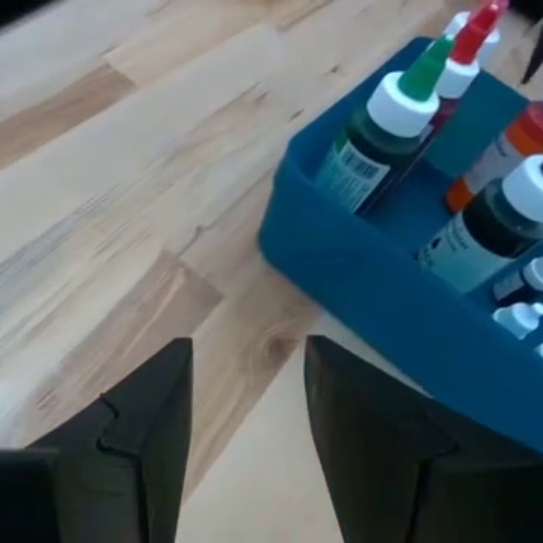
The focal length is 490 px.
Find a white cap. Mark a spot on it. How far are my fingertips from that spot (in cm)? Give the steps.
Where the fingertips would meet: pixel (254, 361), depth: about 11.0 cm
White cap: pixel (401, 113), depth: about 21.5 cm
Forward = object depth - fingertip depth = 21.5 - 11.0 = 10.5 cm
Right of the fingertips: about 7.5 cm
Down from the fingertips: about -9.1 cm
Distance = sqrt(forward^2 + right^2 + down^2) = sqrt(10.5^2 + 7.5^2 + (-9.1)^2) = 15.8 cm
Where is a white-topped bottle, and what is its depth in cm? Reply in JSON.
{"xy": [522, 287], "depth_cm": 28.2}
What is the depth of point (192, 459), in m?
0.207
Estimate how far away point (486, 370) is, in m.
0.223
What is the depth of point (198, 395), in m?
0.222
